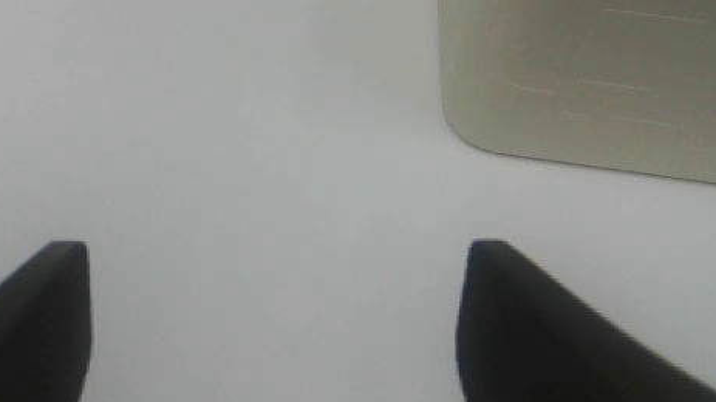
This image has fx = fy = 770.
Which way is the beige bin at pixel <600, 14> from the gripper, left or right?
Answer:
right
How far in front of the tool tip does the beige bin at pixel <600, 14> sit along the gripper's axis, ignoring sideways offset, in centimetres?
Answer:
24.0 centimetres
